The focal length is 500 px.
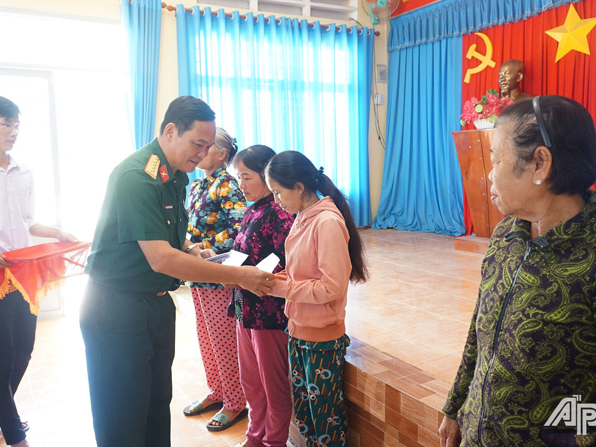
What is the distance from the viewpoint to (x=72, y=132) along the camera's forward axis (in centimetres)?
478

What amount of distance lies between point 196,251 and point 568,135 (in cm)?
143

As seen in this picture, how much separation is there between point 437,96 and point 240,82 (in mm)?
2342

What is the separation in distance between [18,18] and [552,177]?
5.01 m

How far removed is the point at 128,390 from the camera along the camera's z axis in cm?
149

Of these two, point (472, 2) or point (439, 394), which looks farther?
point (472, 2)

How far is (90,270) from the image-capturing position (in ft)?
4.94

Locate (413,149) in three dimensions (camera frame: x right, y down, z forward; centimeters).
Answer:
(148, -94, 637)

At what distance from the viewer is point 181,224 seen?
162 centimetres

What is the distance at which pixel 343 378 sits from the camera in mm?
2039

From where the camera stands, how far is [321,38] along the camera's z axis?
6.08 m

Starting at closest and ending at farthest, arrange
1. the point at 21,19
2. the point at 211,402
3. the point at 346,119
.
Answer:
the point at 211,402 < the point at 21,19 < the point at 346,119

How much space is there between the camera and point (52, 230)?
241 centimetres

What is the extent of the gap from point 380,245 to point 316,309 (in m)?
3.73

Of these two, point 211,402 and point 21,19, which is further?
point 21,19

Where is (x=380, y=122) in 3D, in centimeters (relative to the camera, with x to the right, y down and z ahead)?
(110, -136, 669)

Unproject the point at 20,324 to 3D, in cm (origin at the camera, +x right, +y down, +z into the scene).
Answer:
(-121, 44, 225)

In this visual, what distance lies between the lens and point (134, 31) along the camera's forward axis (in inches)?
193

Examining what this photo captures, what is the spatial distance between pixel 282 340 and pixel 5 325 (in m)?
1.19

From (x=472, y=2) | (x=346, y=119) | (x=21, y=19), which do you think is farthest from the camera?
(x=346, y=119)

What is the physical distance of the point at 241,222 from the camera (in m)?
2.21

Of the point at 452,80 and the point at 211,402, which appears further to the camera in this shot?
the point at 452,80

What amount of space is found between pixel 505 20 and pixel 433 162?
177cm
